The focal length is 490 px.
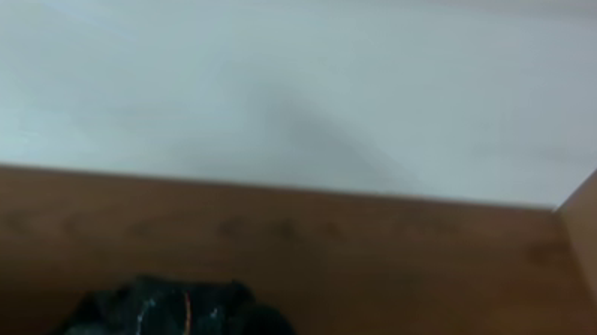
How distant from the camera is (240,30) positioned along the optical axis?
0.592 m

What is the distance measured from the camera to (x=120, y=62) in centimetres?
61.6

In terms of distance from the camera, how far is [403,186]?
2.710 ft

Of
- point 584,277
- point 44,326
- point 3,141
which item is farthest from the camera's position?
point 584,277

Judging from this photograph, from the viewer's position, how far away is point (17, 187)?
735 millimetres

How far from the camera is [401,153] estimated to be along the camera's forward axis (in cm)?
76.6

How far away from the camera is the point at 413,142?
750mm

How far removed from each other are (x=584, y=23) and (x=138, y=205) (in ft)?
2.100

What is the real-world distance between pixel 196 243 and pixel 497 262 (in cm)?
46.1

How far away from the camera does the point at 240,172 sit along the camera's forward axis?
0.792 meters

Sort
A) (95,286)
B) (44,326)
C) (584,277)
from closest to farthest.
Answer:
(44,326) → (95,286) → (584,277)

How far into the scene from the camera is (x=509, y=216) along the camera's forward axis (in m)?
0.857

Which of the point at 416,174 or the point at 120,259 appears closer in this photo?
the point at 120,259

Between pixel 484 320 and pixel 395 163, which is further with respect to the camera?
pixel 395 163

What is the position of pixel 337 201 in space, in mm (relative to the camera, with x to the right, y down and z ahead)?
(61, 56, 822)

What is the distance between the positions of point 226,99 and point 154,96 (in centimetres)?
10.1

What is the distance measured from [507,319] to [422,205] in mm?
210

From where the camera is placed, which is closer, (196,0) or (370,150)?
(196,0)

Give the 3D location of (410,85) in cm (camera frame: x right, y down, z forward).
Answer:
(14.5, -10.8, 67.1)

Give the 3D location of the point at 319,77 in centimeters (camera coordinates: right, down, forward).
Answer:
(2.5, -11.9, 65.2)

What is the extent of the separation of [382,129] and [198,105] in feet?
0.879

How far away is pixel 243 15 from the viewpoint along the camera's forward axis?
57.6 cm

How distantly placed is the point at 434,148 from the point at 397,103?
11.4cm
